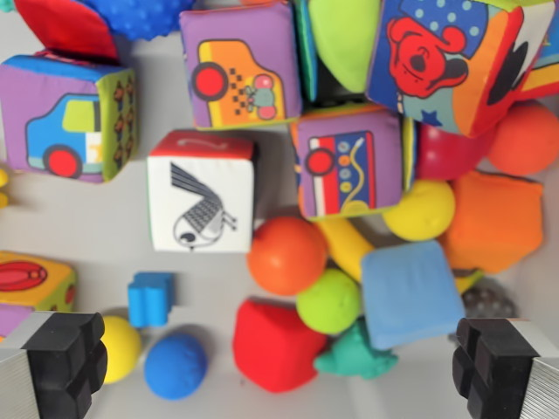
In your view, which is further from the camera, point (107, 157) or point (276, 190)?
point (276, 190)

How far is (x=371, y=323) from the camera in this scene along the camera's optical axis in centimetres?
38.5

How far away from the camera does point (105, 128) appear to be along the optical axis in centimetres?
32.4

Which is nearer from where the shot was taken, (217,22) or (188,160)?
(217,22)

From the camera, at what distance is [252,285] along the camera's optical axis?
447mm

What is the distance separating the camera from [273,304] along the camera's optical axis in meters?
0.451

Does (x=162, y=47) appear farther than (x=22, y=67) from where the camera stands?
Yes

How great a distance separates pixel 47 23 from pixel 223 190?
17.3 centimetres

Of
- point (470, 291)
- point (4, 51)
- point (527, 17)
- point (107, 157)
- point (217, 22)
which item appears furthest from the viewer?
point (470, 291)

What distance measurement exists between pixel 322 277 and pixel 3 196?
0.298m

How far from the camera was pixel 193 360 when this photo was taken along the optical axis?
0.438 meters

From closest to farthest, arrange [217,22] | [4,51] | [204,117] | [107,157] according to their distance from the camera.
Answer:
[217,22], [204,117], [107,157], [4,51]

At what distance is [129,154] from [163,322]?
0.534ft

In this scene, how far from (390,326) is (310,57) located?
22.5cm

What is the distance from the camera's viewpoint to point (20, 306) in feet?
1.242

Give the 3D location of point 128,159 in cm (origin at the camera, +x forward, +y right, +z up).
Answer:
(38.1, -13.5, 4.4)

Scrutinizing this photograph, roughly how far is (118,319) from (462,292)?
0.342 meters

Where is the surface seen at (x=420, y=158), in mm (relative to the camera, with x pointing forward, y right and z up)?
(351, 107, 41)

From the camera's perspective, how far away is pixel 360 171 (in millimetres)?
336

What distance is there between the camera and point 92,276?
43.9 centimetres

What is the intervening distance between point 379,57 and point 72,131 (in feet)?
0.729

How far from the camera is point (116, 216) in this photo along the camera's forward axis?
418 millimetres

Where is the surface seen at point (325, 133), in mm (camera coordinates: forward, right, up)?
(325, 29, 56)
